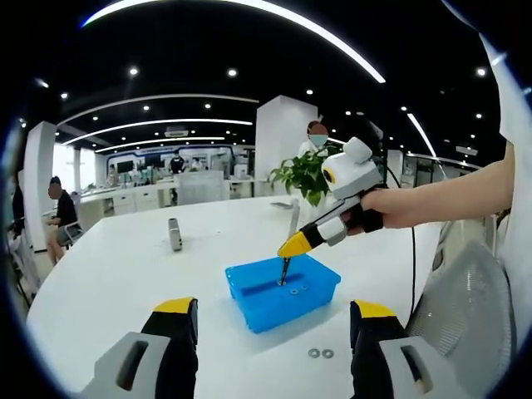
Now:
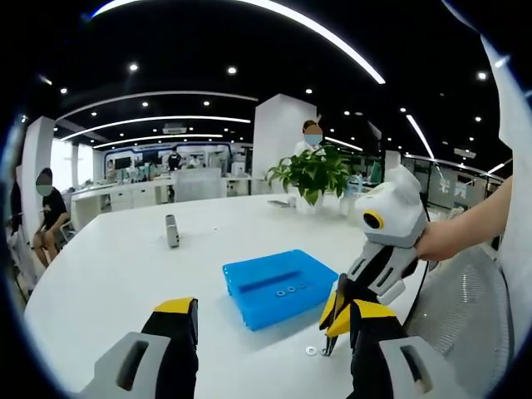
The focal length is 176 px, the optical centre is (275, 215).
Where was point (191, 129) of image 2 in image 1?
[193, 132]
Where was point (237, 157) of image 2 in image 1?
[239, 159]
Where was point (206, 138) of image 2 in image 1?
[208, 141]
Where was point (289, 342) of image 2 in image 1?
[292, 344]
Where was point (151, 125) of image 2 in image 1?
[153, 129]
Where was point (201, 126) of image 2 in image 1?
[203, 129]
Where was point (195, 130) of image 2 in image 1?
[197, 132]
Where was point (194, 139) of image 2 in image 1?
[196, 142]
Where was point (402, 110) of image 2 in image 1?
[403, 108]
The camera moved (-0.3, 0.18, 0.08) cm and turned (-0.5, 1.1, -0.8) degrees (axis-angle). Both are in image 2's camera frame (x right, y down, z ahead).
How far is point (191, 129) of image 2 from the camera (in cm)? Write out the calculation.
In image 1: (193, 132)
Lens distortion: too large to triangulate
Depth ≈ 428.4 cm
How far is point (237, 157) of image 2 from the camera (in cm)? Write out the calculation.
In image 1: (239, 159)
Lens distortion: small
Corrected for the turn = (239, 159) rotated by (0.5, -1.1, 0.8) degrees = (236, 157)
Parallax in x = 236 − 237 = -1 px, too small to triangulate
Depth ≈ 476.3 cm
